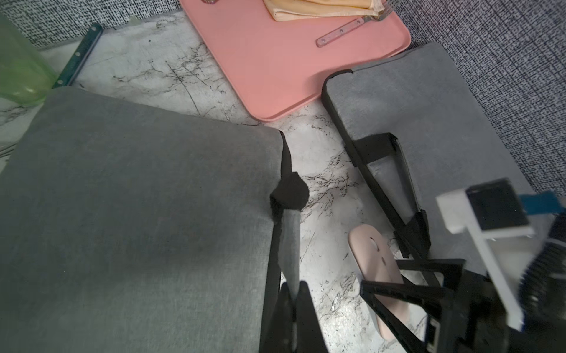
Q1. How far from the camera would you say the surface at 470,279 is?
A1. 14.0 centimeters

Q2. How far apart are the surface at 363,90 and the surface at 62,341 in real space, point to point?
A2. 40.8 centimeters

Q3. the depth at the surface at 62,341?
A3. 15.6 centimeters

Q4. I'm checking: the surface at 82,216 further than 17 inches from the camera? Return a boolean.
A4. false

